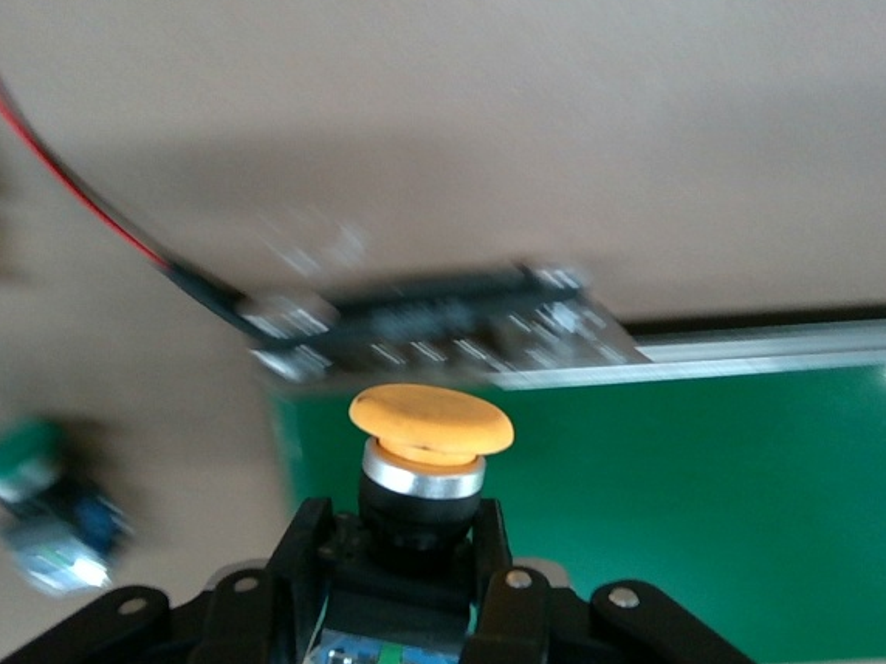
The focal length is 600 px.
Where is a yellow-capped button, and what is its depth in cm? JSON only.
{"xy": [436, 426], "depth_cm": 13.2}
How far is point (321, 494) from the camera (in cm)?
22.3
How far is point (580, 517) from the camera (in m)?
0.227
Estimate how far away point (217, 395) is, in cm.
28.2
